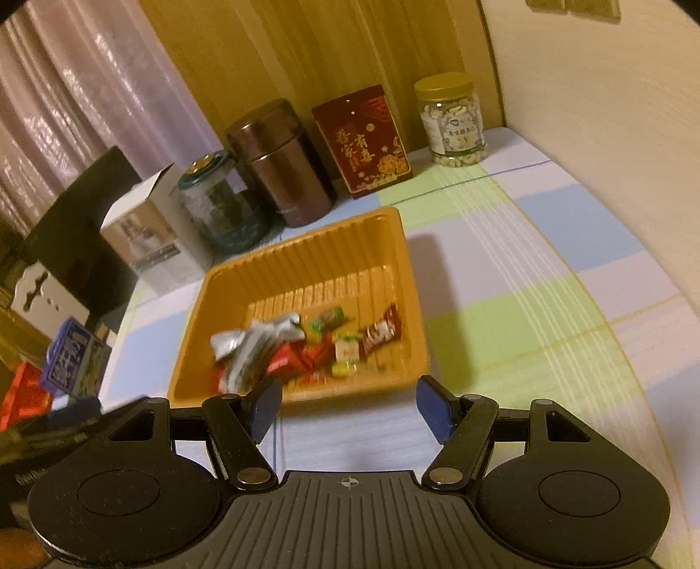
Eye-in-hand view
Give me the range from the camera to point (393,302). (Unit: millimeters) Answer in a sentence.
The camera is separated from point (393,302) by 357 millimeters.

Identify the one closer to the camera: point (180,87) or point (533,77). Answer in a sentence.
Of point (180,87) and point (533,77), the one in front from the camera's view is point (533,77).

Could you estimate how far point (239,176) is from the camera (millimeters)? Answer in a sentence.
From where the picture was taken, point (239,176) is about 485 millimeters away.

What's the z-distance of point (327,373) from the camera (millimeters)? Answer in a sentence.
The camera is separated from point (327,373) by 318 millimeters.

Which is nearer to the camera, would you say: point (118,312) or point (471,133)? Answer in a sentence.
Out of point (118,312) and point (471,133), closest to the camera is point (471,133).

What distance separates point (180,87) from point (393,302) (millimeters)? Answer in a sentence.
Measured in 3D, the distance from point (180,87) to point (393,302) is 1358 millimeters.

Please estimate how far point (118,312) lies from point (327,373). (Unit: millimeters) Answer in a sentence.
A straight line from point (118,312) to point (327,373) would be 870 millimeters long.

